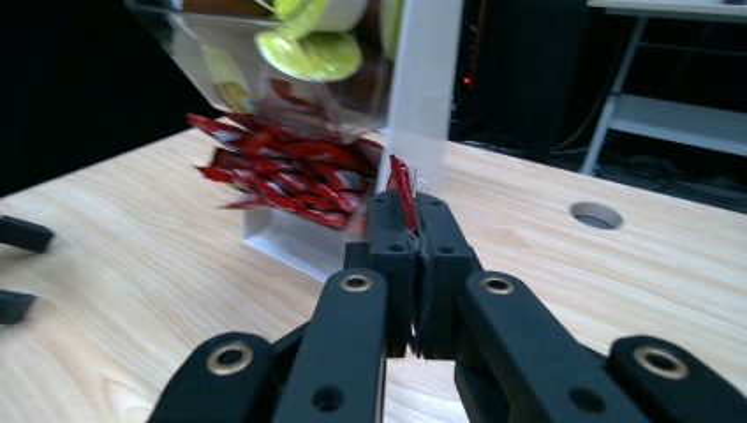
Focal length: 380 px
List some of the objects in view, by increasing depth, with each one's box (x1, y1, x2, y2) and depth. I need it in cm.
- clear plastic dispenser: [125, 0, 462, 280]; 20.1 cm
- white metal shelf: [610, 95, 747, 157]; 147.0 cm

